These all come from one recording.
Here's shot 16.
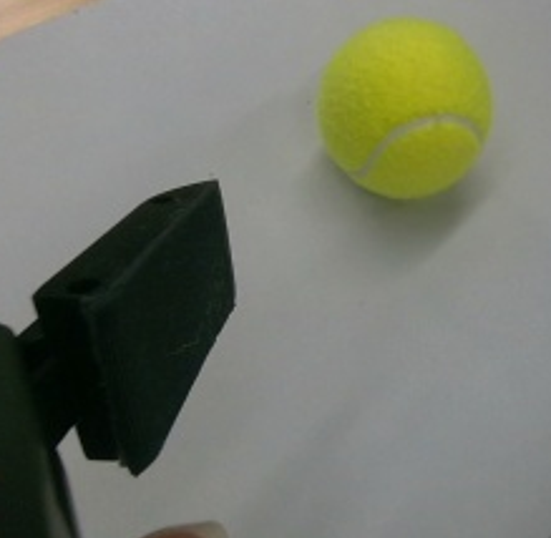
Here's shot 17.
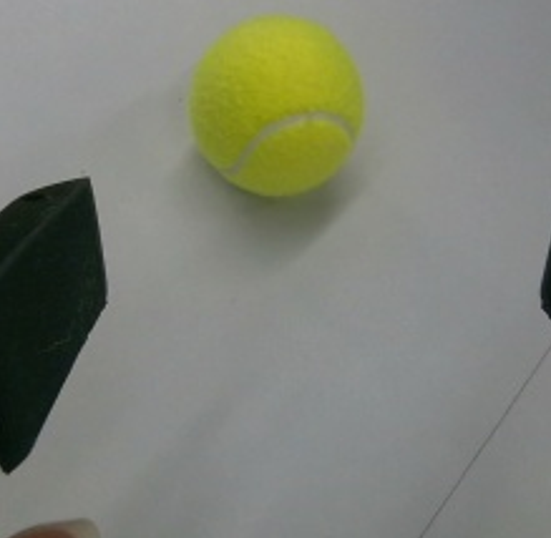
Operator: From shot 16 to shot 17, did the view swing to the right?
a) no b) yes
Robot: b)
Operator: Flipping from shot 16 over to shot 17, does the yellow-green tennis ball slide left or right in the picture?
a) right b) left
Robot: b)
